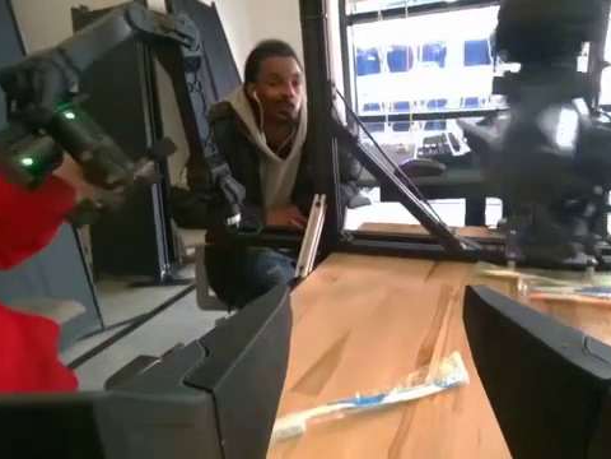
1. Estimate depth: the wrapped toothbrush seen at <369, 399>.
approximately 377 millimetres
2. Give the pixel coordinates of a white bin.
I can't spot any white bin.
